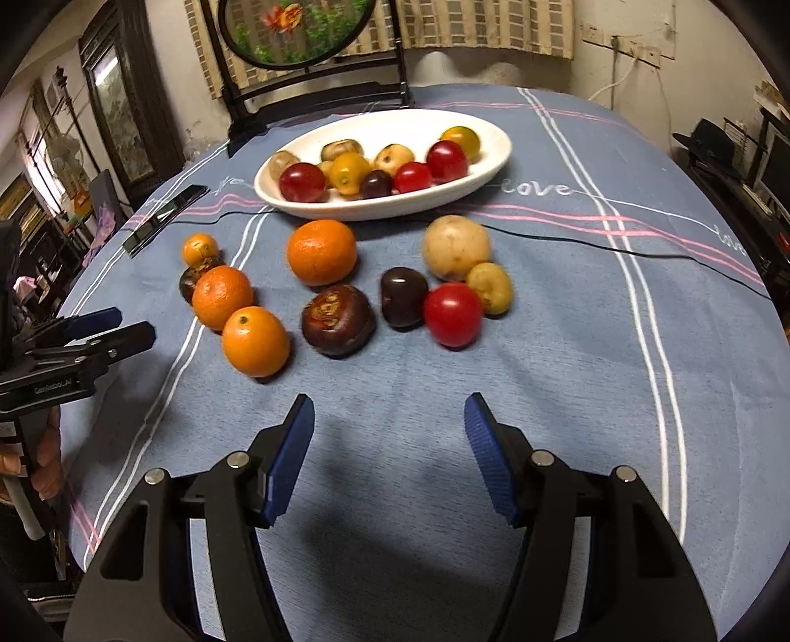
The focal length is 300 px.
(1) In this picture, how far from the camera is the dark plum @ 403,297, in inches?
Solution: Roughly 6.1 inches.
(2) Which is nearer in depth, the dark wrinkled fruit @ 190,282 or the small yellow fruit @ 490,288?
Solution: The small yellow fruit is in front.
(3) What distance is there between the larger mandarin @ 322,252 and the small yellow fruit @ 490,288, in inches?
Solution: It's about 3.8 inches.
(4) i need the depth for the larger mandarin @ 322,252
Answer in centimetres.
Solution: It's about 17.3 centimetres away.
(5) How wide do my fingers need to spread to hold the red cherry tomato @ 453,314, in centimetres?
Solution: Something like 2.9 centimetres.
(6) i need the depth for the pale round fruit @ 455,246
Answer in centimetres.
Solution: It's 16.1 centimetres away.
